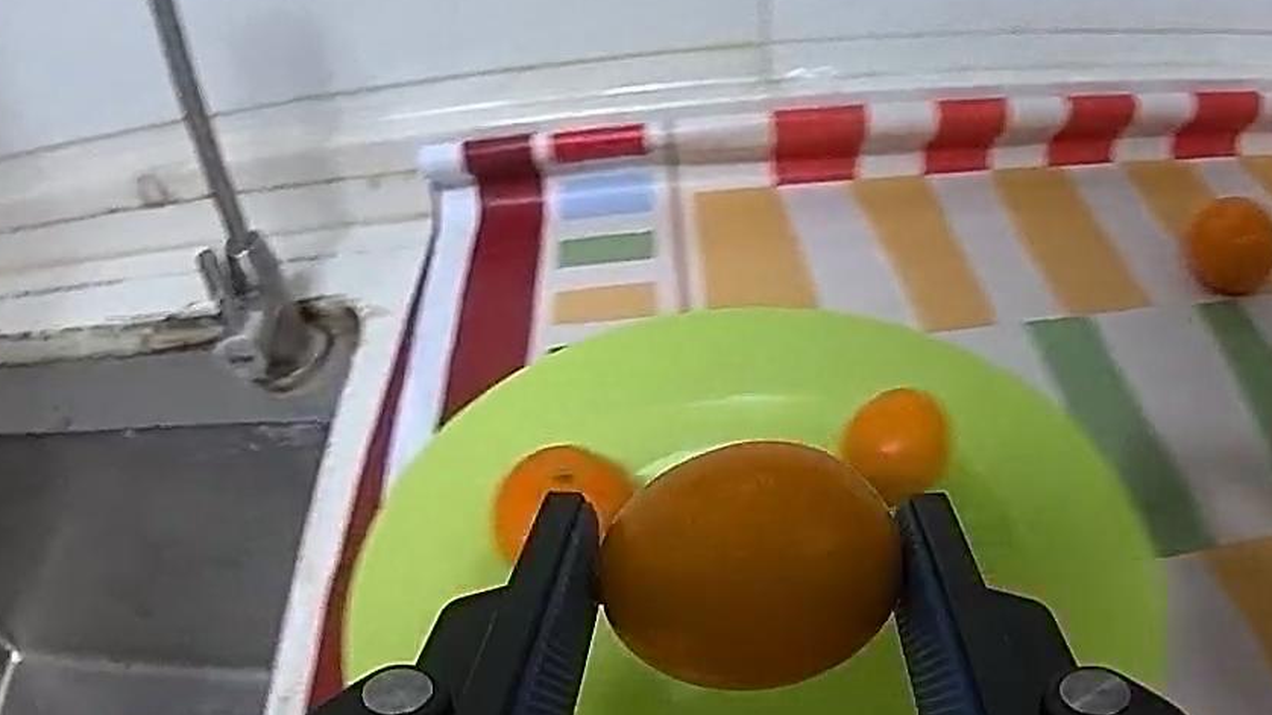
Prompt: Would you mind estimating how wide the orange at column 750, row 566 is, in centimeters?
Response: I'd say 3.6 centimeters.

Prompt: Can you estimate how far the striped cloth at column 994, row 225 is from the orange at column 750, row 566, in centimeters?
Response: My estimate is 31.7 centimeters.

